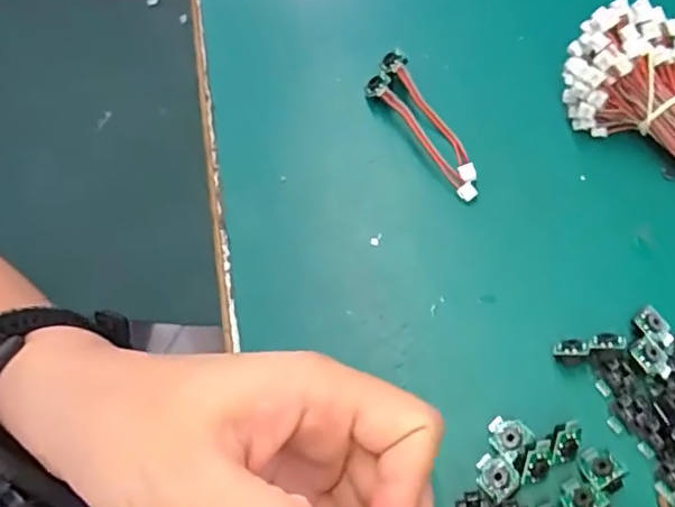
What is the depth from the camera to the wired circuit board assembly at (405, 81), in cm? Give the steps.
Edge pixels: (386, 54), (477, 180)
Real span parallel to the image plane ≈ 8.1 cm
Span in pixels = √((477 - 386)² + (180 - 54)²) = 155 px
Focal length ≈ 630 px
Depth = focal length × real span / span in pixels = 630 × 8.1 / 155 = 32.9 cm
